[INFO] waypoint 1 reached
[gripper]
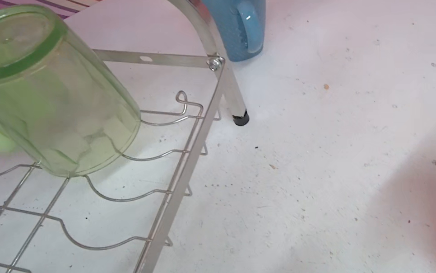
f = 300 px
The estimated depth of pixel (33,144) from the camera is 23.5cm.
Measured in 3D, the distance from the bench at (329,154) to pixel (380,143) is 5.1cm.
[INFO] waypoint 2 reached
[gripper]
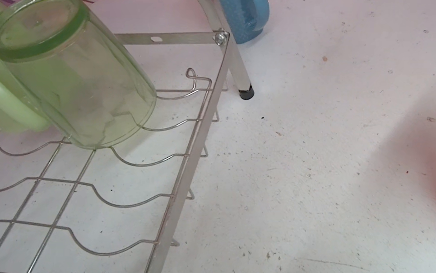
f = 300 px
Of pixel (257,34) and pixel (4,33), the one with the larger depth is pixel (257,34).
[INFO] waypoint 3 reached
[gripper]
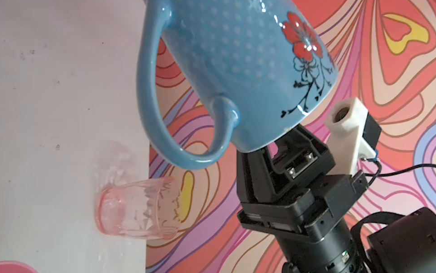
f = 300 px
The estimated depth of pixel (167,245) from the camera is 63.8cm.
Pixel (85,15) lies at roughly 47.8cm from the camera.
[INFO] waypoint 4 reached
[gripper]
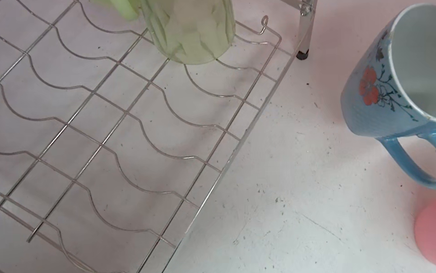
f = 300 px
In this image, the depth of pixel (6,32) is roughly 40.9cm.
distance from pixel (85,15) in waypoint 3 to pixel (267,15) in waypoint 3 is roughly 39.4cm
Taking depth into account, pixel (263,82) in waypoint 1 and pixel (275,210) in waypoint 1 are 14.9cm apart.
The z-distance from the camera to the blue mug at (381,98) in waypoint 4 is 18.6cm.
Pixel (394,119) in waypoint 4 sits 18.8cm from the camera.
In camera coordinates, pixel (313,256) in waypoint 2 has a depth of 23.1cm.
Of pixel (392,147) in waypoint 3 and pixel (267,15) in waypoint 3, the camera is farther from pixel (392,147) in waypoint 3.
